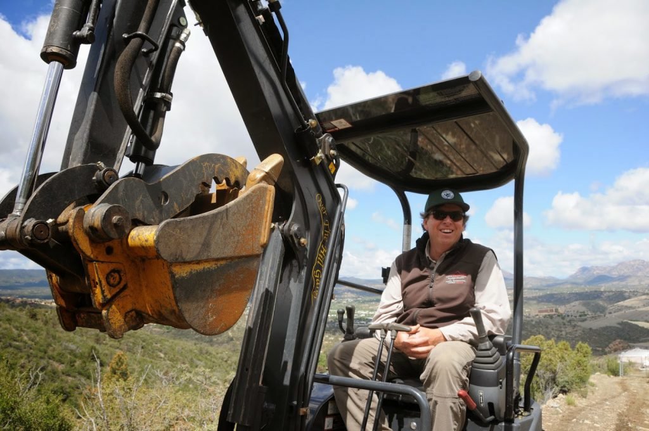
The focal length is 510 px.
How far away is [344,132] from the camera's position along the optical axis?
12.4 feet

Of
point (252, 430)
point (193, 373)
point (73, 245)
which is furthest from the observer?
point (193, 373)

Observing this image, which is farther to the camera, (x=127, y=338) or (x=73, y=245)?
(x=127, y=338)

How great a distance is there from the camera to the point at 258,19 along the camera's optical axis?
2467mm

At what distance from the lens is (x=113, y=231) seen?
66.7 inches

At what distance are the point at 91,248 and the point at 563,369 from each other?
32884 millimetres

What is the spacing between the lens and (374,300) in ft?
15.1

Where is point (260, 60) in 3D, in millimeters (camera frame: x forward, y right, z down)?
(2455, -307, -740)

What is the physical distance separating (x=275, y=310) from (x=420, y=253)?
1.53m

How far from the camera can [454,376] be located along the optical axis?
2770 mm

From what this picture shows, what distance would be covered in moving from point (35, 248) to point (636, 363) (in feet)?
193

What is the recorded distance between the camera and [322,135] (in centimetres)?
279

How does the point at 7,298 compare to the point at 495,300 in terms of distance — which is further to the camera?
the point at 7,298

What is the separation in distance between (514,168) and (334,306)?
1.89 metres

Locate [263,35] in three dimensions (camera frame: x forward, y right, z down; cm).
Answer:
(249, -29, -87)

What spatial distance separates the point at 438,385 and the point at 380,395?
0.33m

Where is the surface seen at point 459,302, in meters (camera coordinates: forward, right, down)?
(3.25, 0.86, 0.55)

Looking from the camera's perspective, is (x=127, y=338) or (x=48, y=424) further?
(x=127, y=338)

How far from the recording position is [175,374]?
21797mm

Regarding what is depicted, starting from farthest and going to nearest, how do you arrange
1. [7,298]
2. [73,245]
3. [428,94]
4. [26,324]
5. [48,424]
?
[7,298] > [26,324] > [48,424] > [428,94] > [73,245]

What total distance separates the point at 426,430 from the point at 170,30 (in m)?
2.10

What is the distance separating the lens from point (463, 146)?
3965 mm

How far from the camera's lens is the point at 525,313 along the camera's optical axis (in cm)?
372
